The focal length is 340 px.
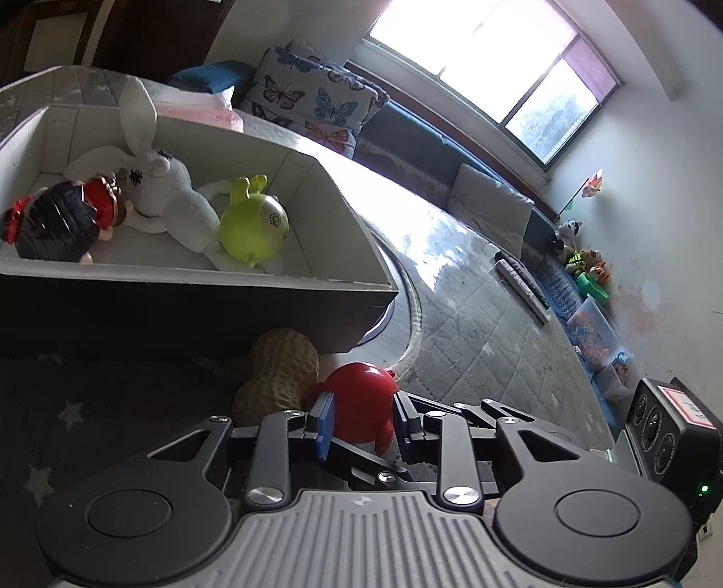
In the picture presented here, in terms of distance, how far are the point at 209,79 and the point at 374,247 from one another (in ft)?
3.912

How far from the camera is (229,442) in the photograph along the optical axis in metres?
0.086

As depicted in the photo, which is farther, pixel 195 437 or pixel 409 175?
pixel 409 175

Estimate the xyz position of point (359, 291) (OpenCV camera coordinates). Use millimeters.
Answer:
(-4, -14, 189)

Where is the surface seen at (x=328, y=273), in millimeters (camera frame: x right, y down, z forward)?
(-29, -33, 263)

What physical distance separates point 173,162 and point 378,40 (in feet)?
8.326

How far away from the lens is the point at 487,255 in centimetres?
63.3

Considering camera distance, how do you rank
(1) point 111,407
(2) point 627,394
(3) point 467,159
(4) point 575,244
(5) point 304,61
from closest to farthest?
(1) point 111,407 < (5) point 304,61 < (2) point 627,394 < (3) point 467,159 < (4) point 575,244

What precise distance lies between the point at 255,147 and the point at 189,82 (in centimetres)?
103.1

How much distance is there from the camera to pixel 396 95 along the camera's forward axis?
191.5 cm

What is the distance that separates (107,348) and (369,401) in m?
0.140

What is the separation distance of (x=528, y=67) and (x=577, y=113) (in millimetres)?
661

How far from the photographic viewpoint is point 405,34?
1827mm

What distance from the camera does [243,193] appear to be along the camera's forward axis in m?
0.198

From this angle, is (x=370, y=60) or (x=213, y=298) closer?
(x=213, y=298)

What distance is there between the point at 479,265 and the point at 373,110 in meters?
1.303

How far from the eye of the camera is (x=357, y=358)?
0.256 m

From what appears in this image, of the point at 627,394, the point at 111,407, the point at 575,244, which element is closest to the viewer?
the point at 111,407

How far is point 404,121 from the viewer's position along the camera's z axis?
1610mm

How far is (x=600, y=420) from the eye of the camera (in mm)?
456

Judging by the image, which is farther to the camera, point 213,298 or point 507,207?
point 507,207

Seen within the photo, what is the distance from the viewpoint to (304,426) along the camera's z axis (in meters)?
0.104

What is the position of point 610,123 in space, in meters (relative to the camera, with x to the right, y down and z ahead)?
(2.106, -1.642, 1.925)
